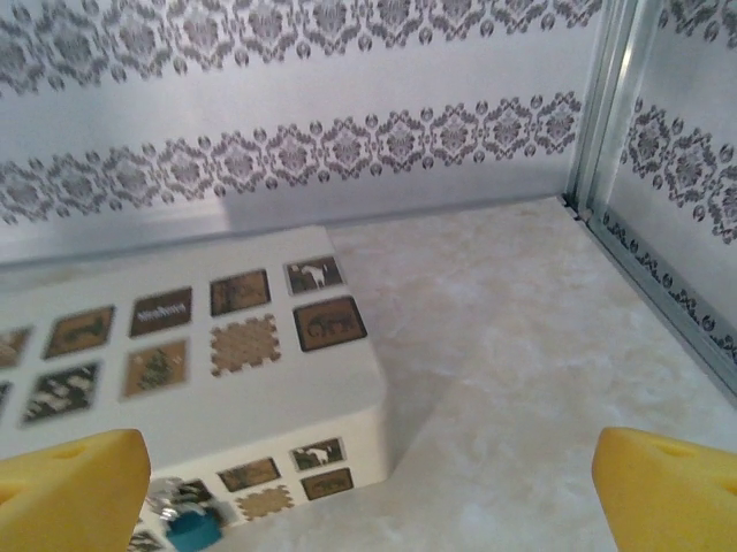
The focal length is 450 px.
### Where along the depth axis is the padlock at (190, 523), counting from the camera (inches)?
9.5 in

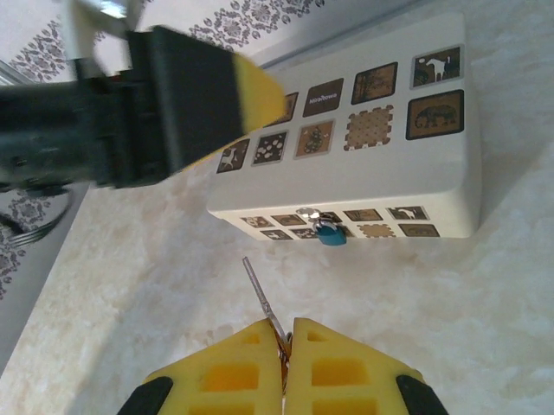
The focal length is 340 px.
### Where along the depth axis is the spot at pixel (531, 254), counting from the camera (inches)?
9.8 in

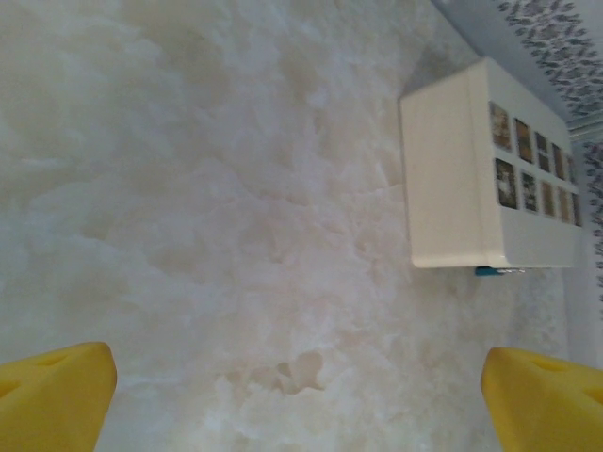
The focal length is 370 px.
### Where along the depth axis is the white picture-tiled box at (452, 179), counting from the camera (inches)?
12.5 in

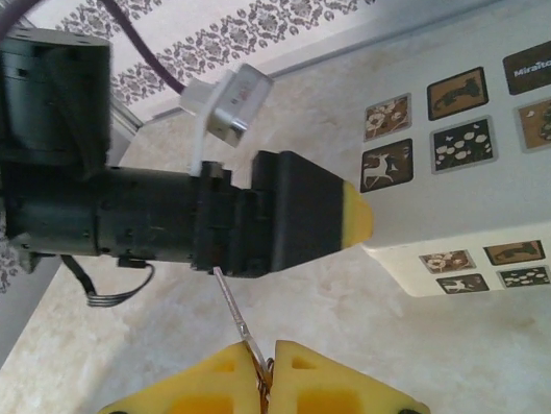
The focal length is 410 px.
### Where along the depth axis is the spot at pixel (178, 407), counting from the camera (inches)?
2.7 in

